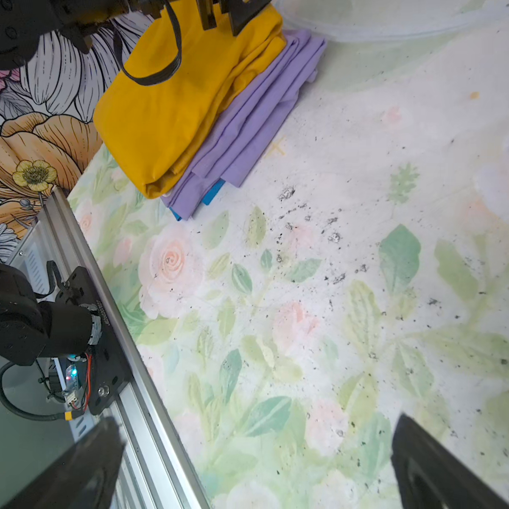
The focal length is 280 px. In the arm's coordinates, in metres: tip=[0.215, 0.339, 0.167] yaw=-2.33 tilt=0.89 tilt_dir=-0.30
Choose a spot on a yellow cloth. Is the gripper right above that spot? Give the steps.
Yellow cloth: pixel (154, 122)
Where the gripper would land: (349, 390)
Error right in the picture ≈ -0.158 m
Error up in the picture ≈ 0.248 m
Picture right, in the arm's axes = (cos(yaw), sin(yaw)) = (cos(-2.33), sin(-2.33)) = (-0.688, -0.725)
Picture up, in the arm's axes = (-sin(yaw), cos(yaw)) = (0.725, -0.688)
Move = error right * picture right + error up * picture up = -0.158 * (-0.688, -0.725) + 0.248 * (0.725, -0.688) = (0.289, -0.056) m
Goal = tip + move = (0.215, 0.339) + (0.289, -0.056) = (0.504, 0.283) m
Distance to move = sqrt(0.289^2 + (-0.056)^2) = 0.294 m
Lined up (within 0.02 m)? 0.294 >= 0.02, so no
